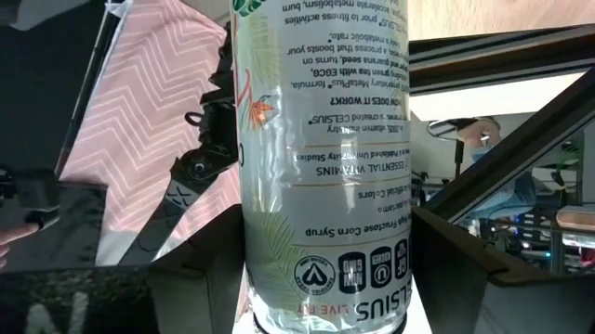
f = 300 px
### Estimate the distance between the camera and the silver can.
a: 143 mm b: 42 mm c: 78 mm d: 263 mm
c: 78 mm

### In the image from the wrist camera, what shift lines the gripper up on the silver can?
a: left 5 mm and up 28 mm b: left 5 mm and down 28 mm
a: left 5 mm and up 28 mm

